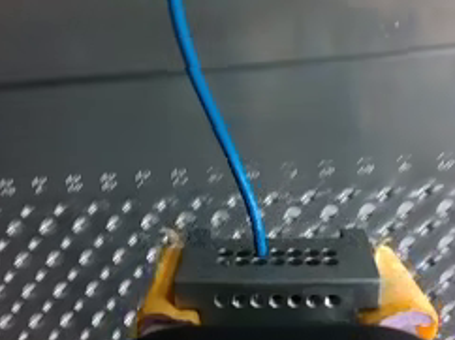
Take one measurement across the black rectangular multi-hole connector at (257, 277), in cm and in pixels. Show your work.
Real span ≈ 4.1 cm
Edge pixels: (175, 277), (378, 277)
Span in pixels = 378 - 175 = 203 px
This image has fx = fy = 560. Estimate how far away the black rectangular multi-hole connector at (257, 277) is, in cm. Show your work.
Distance = focal length * real span / span in pixels = 560 * 4.1 / 203 = 11.3 cm
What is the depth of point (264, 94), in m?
0.288
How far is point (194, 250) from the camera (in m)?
0.122
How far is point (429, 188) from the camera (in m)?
0.291
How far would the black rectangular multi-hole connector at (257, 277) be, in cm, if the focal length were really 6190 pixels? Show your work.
Distance = focal length * real span / span in pixels = 6190 * 4.1 / 203 = 125.0 cm
